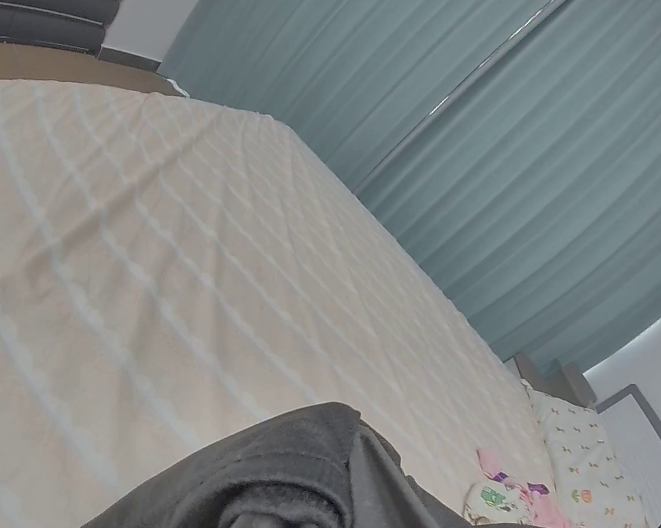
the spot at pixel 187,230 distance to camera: 419 millimeters
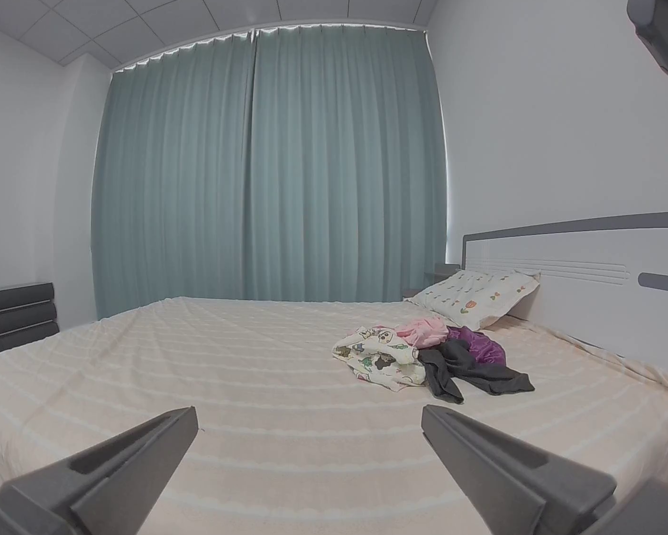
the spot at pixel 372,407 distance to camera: 434 millimeters
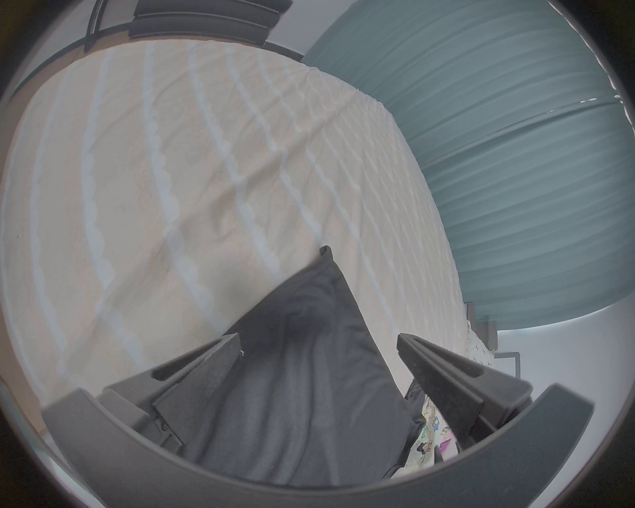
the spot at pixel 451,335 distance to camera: 624 millimeters
